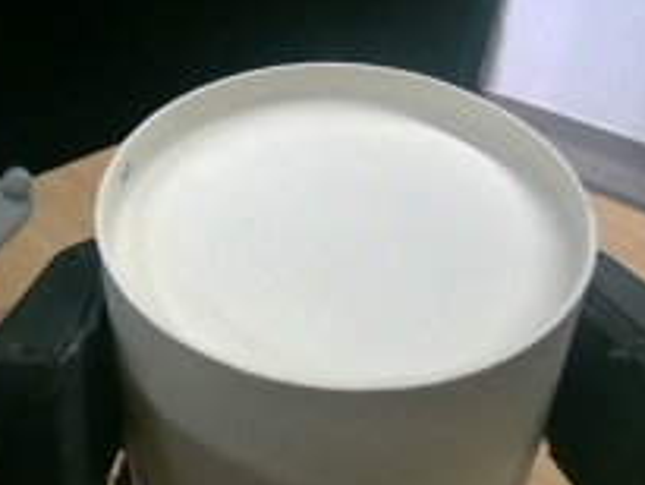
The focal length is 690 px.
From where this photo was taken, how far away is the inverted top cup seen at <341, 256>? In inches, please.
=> Approx. 3.0 inches
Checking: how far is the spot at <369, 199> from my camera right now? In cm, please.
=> Approx. 8.1 centimetres
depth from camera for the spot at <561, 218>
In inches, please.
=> Approx. 3.2 inches
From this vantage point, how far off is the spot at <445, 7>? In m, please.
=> Approx. 1.575 metres
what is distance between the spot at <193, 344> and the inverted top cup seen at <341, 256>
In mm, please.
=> Approx. 21 millimetres
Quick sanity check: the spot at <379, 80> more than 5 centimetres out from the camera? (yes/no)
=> Yes
